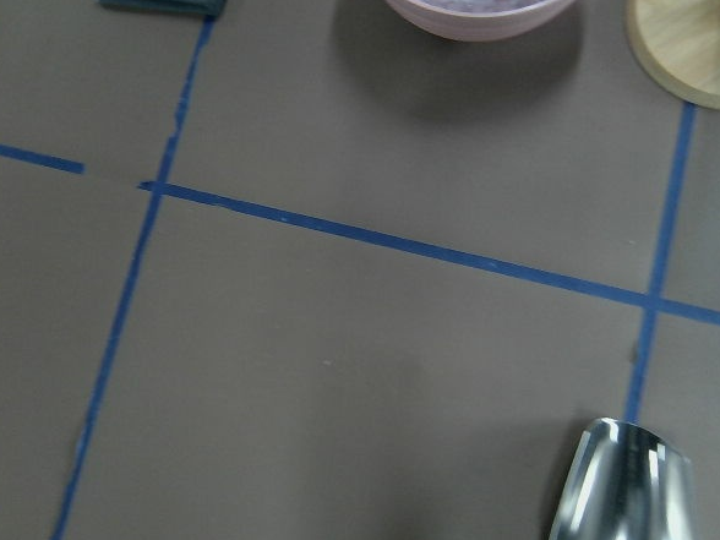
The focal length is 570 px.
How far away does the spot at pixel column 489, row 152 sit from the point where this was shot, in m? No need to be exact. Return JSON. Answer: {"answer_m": 0.45}
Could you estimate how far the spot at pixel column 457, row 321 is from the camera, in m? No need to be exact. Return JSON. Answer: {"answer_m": 0.43}
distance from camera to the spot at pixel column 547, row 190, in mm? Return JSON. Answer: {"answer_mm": 440}
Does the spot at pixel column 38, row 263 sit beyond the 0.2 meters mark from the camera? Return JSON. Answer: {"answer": true}
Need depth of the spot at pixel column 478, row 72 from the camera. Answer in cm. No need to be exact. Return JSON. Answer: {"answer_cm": 46}
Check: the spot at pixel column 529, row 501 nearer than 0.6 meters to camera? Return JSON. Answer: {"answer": true}
